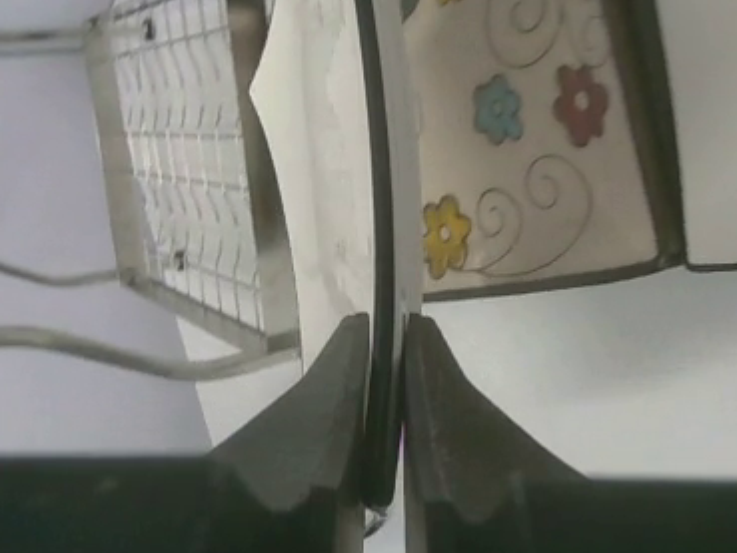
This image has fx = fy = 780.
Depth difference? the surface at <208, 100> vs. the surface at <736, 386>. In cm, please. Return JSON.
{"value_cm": 30.2}
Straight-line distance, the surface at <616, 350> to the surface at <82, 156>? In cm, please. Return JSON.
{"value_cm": 82.9}
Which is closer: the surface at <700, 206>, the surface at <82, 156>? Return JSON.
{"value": "surface at <700, 206>"}
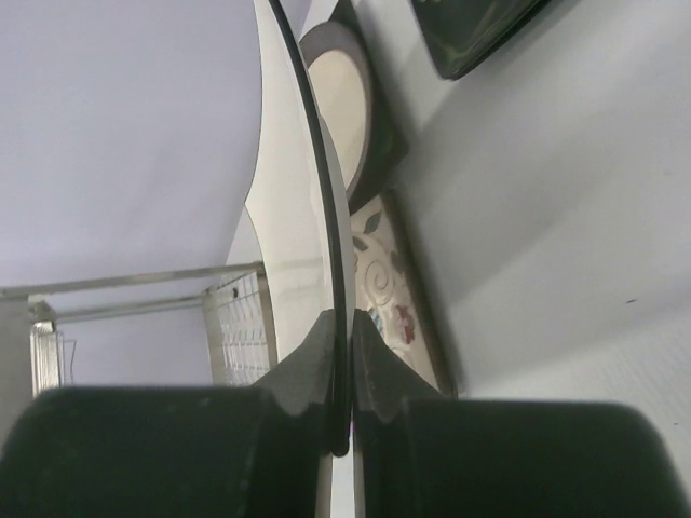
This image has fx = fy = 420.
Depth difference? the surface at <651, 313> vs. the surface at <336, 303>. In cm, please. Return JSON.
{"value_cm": 11.4}
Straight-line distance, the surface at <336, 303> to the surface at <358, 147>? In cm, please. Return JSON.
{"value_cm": 33.7}
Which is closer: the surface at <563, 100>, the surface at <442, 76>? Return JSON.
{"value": "surface at <563, 100>"}
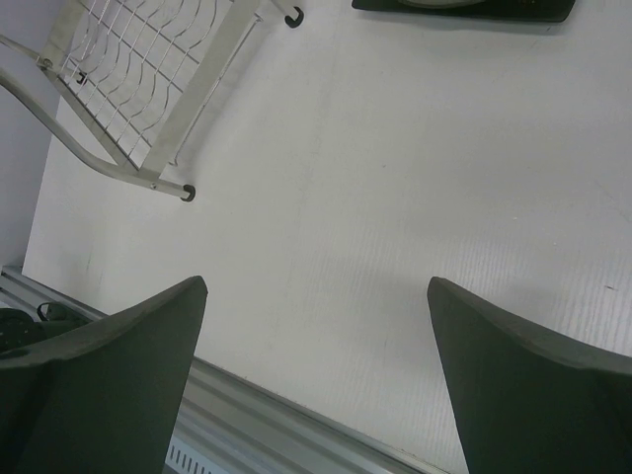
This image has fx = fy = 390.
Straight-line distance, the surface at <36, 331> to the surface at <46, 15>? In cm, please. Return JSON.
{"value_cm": 59.6}
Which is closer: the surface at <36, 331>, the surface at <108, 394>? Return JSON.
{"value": "surface at <108, 394>"}
